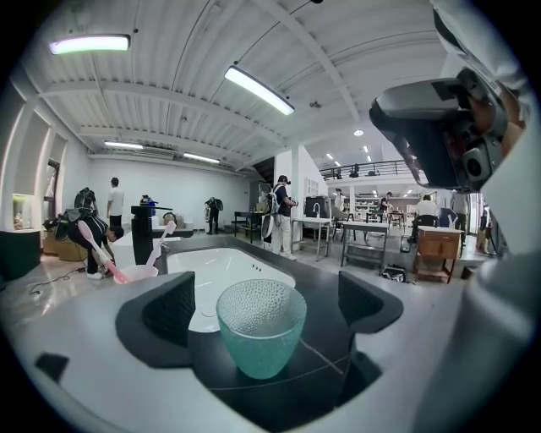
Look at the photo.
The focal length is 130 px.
[request] I'd like to know the distance between the point at 313,216 and the point at 246,143. Use cm.
[reply] 274 centimeters
[request] depth of the point at 357,115
Use cm.
[reply] 168 centimeters
[request] please estimate depth for the point at 246,143
Use cm.
[reply] 340 centimeters
[request] Of the point at 300,210 and the point at 310,169, which sits deeper in the scene?
[reply] the point at 310,169
